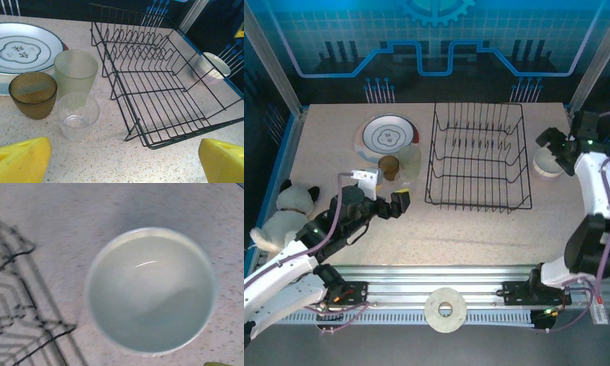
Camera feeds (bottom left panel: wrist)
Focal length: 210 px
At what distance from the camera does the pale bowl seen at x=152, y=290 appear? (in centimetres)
It's roughly 26.9 centimetres from the lens.

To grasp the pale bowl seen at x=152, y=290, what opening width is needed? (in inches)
It's about 4.5 inches across.

